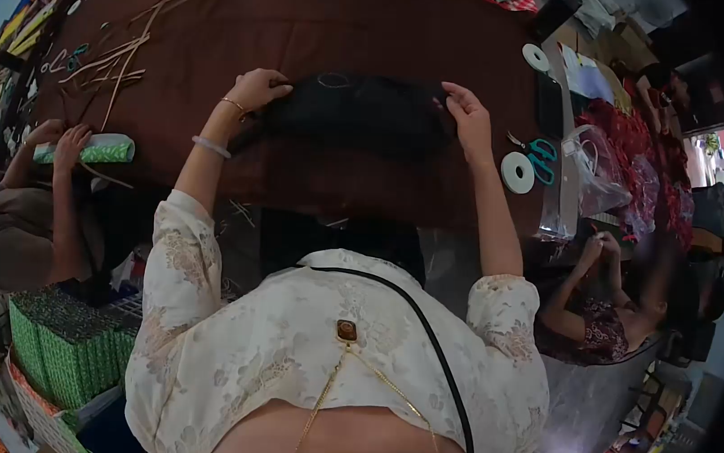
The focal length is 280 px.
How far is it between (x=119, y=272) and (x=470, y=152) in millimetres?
1062

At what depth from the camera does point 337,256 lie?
40.2 centimetres

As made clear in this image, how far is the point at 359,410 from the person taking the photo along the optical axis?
158mm

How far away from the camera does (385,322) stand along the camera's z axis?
25.0 centimetres

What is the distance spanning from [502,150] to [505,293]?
299mm

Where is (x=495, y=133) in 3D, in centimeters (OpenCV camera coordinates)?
(28.1, -19.1, 50.2)

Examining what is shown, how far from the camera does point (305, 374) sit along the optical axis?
0.180 meters

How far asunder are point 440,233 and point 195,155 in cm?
113.3

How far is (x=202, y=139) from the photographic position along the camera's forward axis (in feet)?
1.050

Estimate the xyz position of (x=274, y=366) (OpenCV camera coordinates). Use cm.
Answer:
(-6.3, 10.4, 17.8)

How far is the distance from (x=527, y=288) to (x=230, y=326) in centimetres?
39.5

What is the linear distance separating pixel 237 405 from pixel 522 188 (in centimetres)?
57.4

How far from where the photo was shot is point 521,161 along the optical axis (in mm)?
491

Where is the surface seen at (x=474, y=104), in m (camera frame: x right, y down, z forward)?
(0.175, -0.184, 0.366)

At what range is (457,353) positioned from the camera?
0.216 metres

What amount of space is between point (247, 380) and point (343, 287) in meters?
0.145

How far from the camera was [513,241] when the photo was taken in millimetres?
390

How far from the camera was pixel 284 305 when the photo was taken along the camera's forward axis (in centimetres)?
23.3
